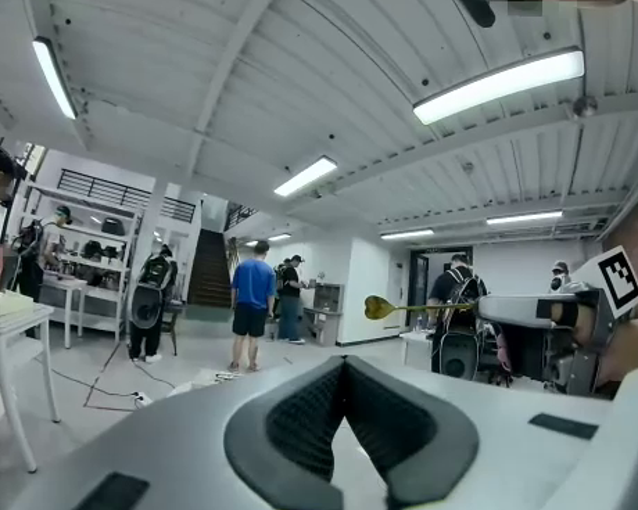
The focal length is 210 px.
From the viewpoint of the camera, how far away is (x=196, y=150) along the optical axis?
2.456m

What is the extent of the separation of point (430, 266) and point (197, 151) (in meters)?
6.722

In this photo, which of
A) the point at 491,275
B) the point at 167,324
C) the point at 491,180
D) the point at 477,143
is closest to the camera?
the point at 477,143

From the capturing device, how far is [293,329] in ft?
13.827

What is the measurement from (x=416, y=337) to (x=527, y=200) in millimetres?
3037

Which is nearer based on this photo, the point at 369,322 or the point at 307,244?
the point at 369,322

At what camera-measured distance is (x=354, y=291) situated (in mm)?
4566

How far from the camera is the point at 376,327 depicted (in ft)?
16.304

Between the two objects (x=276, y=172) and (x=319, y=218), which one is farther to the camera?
(x=319, y=218)

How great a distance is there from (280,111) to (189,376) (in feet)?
10.134

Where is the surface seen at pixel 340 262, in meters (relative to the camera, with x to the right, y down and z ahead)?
(0.486, 0.174, 4.715)

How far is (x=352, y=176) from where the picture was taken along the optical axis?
293.1 centimetres

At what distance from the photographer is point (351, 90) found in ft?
5.205

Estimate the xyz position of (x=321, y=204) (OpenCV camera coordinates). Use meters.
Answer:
(0.035, -1.063, 4.302)

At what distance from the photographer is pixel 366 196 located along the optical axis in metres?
3.644

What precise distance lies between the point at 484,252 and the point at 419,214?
2.302 meters

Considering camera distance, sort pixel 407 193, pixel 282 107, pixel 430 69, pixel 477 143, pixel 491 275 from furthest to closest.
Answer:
pixel 491 275 → pixel 407 193 → pixel 282 107 → pixel 477 143 → pixel 430 69

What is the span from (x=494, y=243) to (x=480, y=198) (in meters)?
2.246

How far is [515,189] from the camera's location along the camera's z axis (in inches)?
91.02

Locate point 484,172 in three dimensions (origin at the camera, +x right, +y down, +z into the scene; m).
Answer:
(2.215, -1.139, 2.206)

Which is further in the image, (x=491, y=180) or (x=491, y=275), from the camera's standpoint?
(x=491, y=275)

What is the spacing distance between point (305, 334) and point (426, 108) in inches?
187.92

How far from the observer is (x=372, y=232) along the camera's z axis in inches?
197.49
